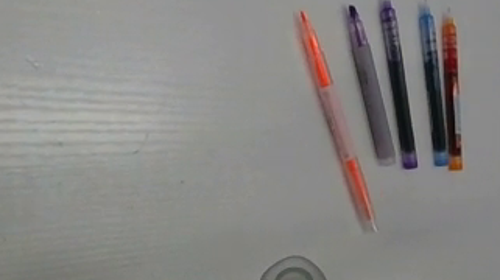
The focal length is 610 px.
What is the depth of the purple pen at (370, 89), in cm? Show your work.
Actual size ≈ 10.4 cm
Opposite edges: (350, 5), (388, 164)
Size in the image = √((388 - 350)² + (164 - 5)²) = 163 px
Depth = focal length × actual size / size in the image = 610 × 10.4 / 163 = 38.9 cm
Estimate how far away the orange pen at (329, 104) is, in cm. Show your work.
Actual size ≈ 14.5 cm
Opposite edges: (300, 13), (371, 230)
Size in the image = √((371 - 300)² + (230 - 13)²) = 228 px
Depth = focal length × actual size / size in the image = 610 × 14.5 / 228 = 38.8 cm
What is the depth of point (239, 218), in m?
0.33
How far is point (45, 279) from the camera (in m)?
0.26
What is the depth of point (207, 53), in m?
0.31
